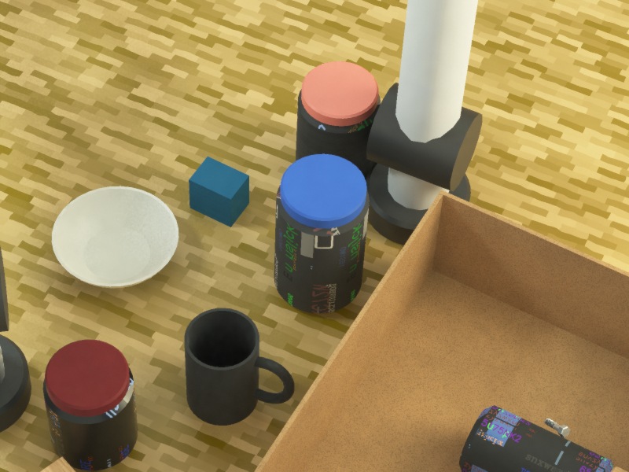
Roughly how far is the jar seen at (320, 233) from the bolt seen at (560, 429) in the actual scene? Round it. Tell me briefly.
Answer: It's about 0.3 m.
What's the range from the camera to the bolt seen at (560, 429)? Round it. Tell me briefly.
Answer: The depth is 1.6 m.
Would the spot at pixel (287, 116) be farther from the viewpoint than the spot at pixel (598, 459)? Write 1 for yes and 0 for no.
Answer: 1
